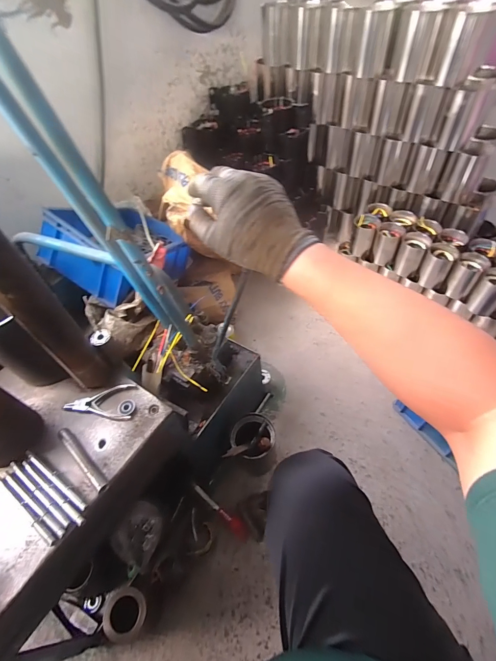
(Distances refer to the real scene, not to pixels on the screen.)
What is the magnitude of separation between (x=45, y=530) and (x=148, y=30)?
1.36 metres

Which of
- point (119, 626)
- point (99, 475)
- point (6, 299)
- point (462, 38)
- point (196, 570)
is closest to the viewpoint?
point (6, 299)

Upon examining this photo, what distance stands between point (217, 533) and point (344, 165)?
1.36 m

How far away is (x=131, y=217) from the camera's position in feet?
3.85

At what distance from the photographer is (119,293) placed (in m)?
0.84

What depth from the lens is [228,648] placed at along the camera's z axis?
2.358 feet

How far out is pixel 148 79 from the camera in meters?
1.09

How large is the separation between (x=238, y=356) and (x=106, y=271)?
0.40 metres

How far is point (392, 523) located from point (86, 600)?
0.78 metres

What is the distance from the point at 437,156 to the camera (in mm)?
1096

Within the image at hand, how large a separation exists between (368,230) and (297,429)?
2.491ft

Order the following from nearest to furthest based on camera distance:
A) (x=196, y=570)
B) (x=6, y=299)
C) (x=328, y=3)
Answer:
(x=6, y=299) < (x=196, y=570) < (x=328, y=3)

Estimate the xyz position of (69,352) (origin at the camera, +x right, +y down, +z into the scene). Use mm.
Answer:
(-316, 39, 575)

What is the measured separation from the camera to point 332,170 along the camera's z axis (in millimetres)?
1366

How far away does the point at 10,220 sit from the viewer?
0.94 metres

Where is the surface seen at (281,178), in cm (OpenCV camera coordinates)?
(13.2, -59.8, 127.4)

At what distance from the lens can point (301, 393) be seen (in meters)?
1.06

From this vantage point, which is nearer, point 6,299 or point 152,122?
point 6,299

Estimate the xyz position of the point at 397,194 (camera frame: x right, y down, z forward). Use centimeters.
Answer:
(57.6, -52.4, 125.0)

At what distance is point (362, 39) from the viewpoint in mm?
1011

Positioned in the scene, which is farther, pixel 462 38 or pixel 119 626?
pixel 462 38

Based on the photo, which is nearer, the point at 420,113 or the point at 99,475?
the point at 99,475

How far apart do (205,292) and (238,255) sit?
0.78 metres
